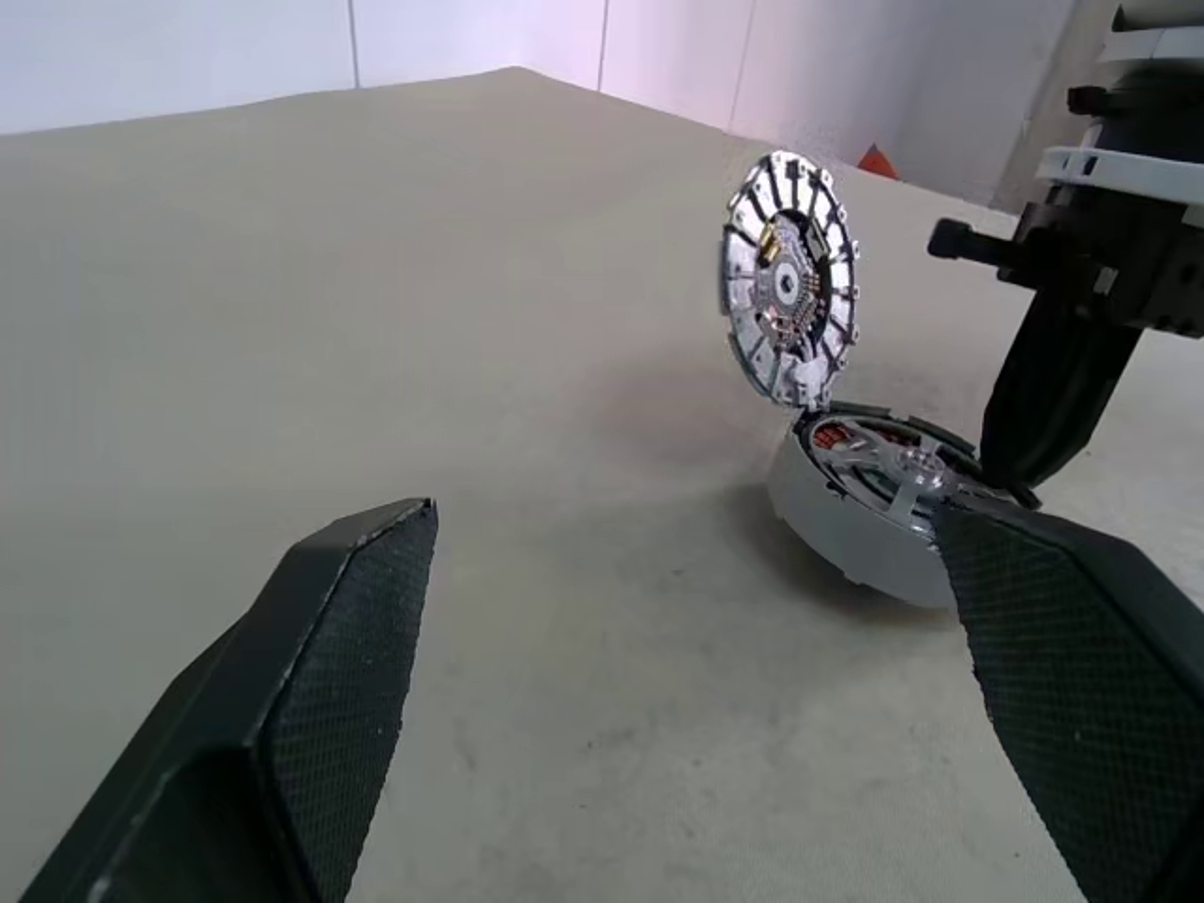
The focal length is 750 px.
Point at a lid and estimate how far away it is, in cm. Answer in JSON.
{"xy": [787, 286], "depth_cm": 24.9}
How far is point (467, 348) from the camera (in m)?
0.35
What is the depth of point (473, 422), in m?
0.30
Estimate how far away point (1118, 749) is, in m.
0.07
